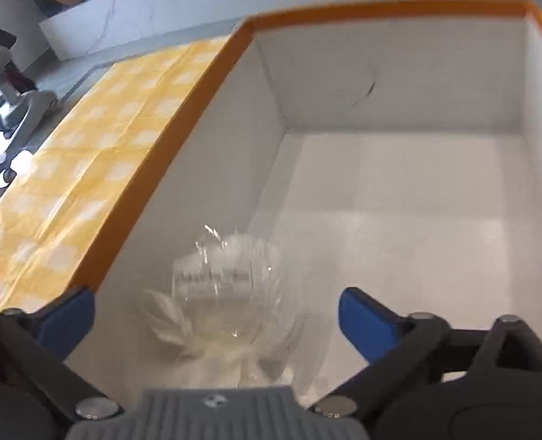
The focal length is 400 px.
Prompt: Taking depth into account, what's the distance between point (343, 6) and point (476, 234)? A rough figure will do.
Response: About 18 cm

Prompt: How far is point (118, 351) from me, looking through this camera? A rough figure will do.
Response: About 18 cm

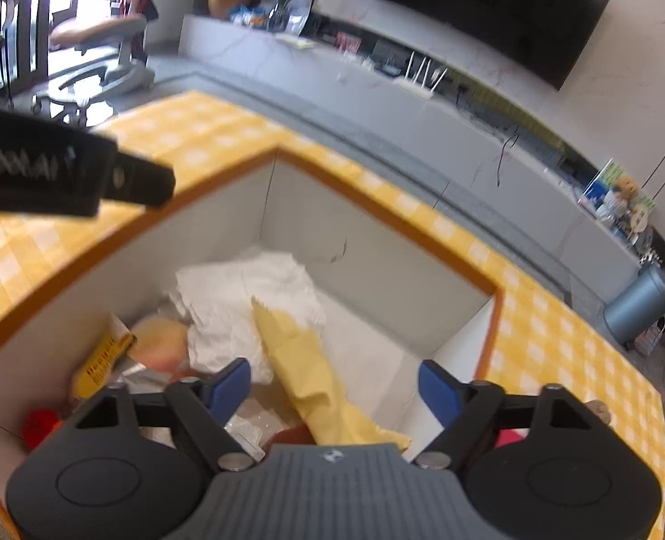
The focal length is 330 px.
Prompt: Taking depth into account, what's the distance between point (251, 284) and point (147, 285)? A rough figure will do.
Response: About 8 cm

Prompt: How far is point (469, 29) from me, looking through this camera? A rough figure will do.
Response: About 118 cm

